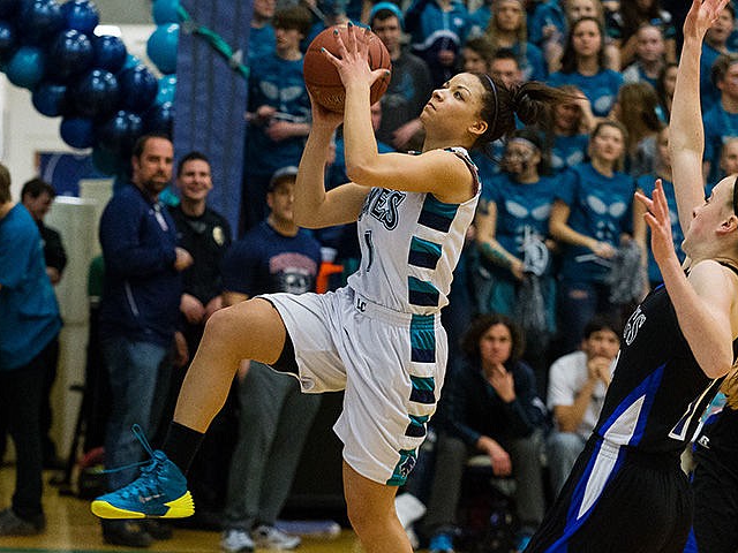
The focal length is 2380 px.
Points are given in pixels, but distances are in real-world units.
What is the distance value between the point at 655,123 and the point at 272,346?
890 centimetres

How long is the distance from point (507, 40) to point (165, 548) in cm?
495

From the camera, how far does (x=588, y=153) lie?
16.1 meters

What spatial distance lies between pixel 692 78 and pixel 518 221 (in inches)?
286

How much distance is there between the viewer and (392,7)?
16.0 metres

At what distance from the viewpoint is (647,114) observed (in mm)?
16310

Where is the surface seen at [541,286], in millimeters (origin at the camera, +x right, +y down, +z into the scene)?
(1092, 62, 15076)

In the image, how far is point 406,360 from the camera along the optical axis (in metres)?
7.94

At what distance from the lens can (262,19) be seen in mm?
16583

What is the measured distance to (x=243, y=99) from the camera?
51.7ft

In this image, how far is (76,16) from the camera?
1539 centimetres

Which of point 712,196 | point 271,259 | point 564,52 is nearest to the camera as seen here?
point 712,196

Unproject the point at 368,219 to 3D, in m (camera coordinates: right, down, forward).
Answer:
(0.00, -0.20, 8.17)

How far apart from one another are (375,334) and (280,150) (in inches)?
321

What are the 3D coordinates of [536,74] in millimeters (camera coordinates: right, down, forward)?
(1214, -1465, 17225)

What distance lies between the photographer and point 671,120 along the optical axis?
26.7 feet

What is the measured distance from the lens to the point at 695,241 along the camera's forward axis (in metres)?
6.98

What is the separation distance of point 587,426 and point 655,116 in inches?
108

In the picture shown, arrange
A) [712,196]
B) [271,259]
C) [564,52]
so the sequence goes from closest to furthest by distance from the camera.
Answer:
1. [712,196]
2. [271,259]
3. [564,52]

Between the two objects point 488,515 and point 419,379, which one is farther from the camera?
point 488,515

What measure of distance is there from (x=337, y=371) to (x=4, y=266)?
21.3 feet

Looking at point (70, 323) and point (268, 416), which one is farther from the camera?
point (70, 323)

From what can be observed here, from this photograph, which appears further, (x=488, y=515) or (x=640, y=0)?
(x=640, y=0)
